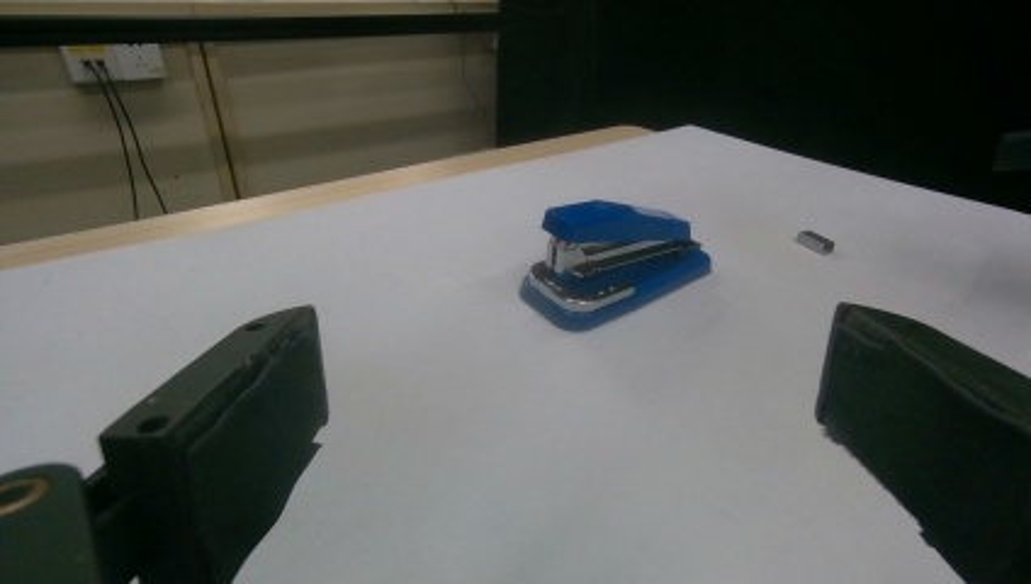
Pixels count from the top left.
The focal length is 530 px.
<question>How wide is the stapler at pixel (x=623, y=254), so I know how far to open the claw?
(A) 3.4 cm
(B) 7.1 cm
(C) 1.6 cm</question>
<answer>(B)</answer>
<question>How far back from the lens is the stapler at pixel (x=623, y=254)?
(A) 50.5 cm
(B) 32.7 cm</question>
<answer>(B)</answer>
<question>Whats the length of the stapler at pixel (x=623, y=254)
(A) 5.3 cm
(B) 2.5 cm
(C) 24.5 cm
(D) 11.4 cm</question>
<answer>(D)</answer>
